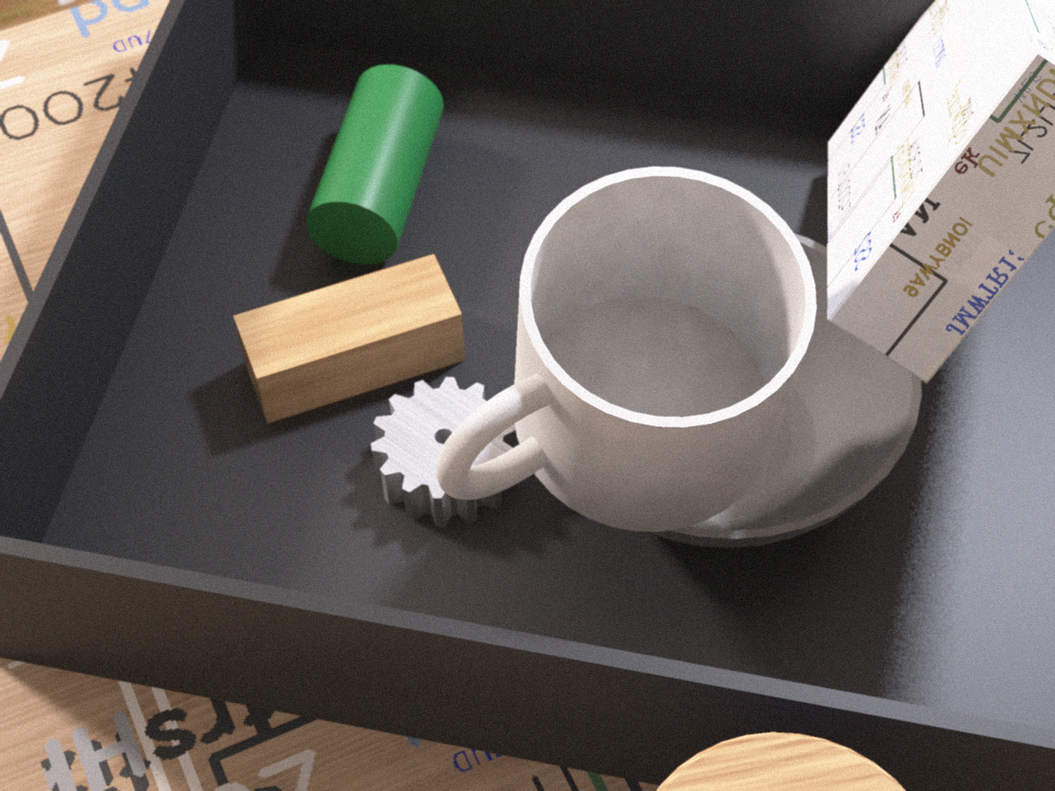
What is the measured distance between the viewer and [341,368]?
67.4 cm

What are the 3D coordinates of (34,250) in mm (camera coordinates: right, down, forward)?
(-190, -56, 736)

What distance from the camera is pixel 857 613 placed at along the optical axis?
2.078 feet

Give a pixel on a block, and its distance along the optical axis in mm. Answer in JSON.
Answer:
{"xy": [351, 337], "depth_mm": 670}

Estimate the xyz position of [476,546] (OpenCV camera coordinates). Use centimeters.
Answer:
(-1.7, 5.1, 65.1)

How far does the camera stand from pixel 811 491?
0.650 metres

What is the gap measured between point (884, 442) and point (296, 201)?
252mm

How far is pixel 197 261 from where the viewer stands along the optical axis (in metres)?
0.727

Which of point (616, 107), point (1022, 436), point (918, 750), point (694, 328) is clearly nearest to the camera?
point (918, 750)

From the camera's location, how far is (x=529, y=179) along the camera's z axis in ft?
2.453

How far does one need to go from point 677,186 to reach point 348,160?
17.8cm

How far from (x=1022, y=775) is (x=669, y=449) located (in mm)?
137

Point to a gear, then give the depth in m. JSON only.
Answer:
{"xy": [421, 445], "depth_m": 0.653}

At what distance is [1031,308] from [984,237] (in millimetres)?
160

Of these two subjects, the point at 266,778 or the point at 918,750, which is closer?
the point at 918,750

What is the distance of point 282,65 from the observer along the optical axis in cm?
78.7

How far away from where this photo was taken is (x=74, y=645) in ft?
2.011

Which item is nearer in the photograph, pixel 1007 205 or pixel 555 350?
pixel 1007 205

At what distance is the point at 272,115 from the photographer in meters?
0.771
